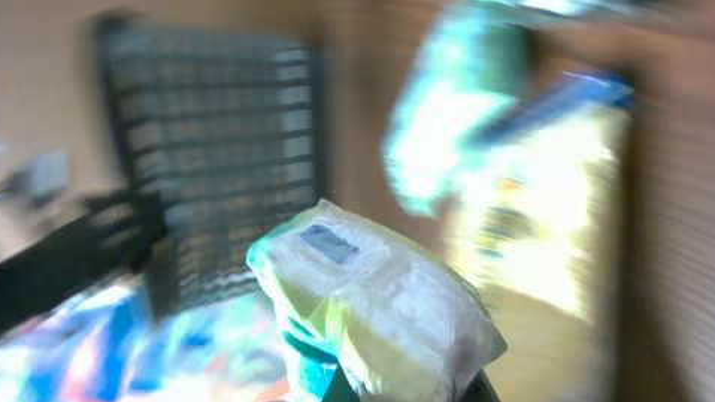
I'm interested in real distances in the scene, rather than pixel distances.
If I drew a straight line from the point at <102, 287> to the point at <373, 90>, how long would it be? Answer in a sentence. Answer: The estimated distance from the point at <373, 90> to the point at <102, 287> is 30.6cm.
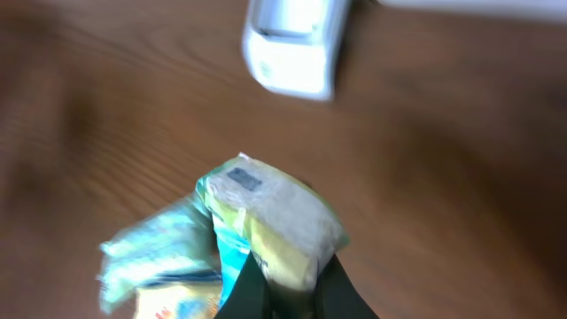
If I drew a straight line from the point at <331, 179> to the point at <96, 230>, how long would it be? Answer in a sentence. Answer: The estimated distance from the point at <96, 230> to the point at <331, 179> is 28.6cm.
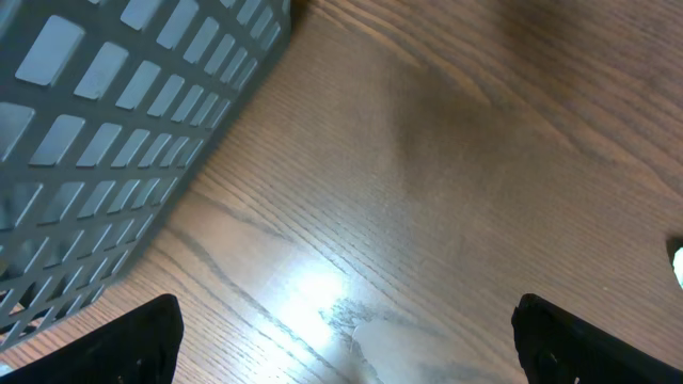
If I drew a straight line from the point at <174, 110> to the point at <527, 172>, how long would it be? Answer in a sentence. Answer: The estimated distance from the point at <527, 172> to the point at <174, 110> is 25.9cm.
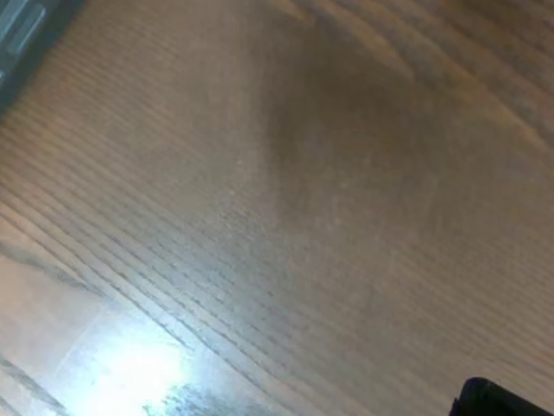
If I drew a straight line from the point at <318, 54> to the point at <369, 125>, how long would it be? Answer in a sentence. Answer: The estimated distance from the point at <369, 125> to the point at <318, 54> is 4.5cm.
